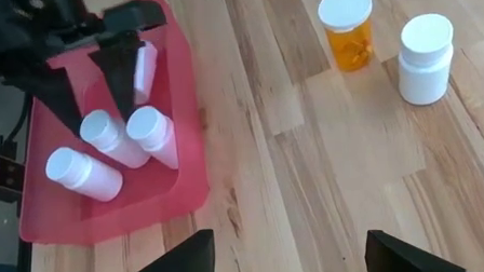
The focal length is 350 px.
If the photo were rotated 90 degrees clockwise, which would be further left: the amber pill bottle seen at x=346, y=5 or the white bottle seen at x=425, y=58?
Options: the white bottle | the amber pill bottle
the white bottle

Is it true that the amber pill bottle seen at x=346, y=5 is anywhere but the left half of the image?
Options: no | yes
yes

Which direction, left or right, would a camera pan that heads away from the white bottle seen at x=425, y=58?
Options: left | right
left

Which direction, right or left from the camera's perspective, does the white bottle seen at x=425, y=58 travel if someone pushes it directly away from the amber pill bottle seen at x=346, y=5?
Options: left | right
right

